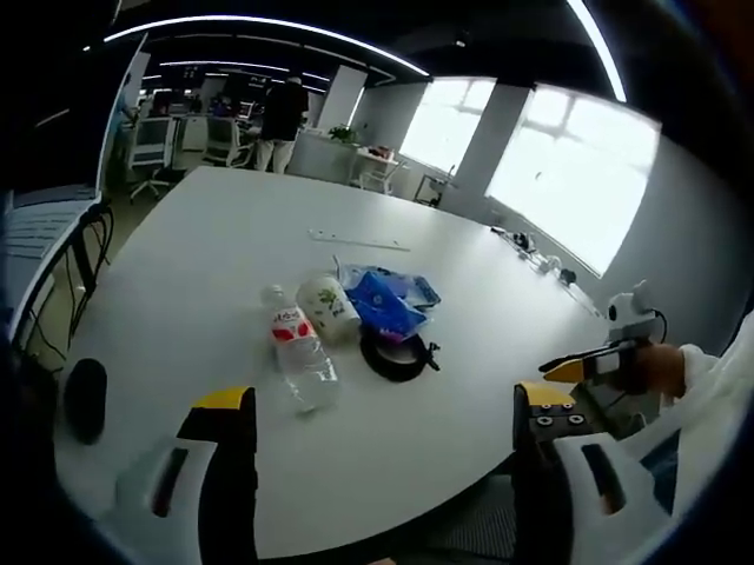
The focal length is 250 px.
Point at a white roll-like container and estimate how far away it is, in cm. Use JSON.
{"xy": [326, 306], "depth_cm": 32.5}
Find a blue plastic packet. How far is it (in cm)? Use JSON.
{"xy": [389, 301], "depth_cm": 40.2}
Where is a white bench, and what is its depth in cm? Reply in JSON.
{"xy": [212, 259], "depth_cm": 37.8}
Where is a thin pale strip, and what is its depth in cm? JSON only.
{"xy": [359, 241], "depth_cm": 65.7}
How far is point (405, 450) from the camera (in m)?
0.238
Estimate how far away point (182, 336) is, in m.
0.237
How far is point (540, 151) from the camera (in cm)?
213.2
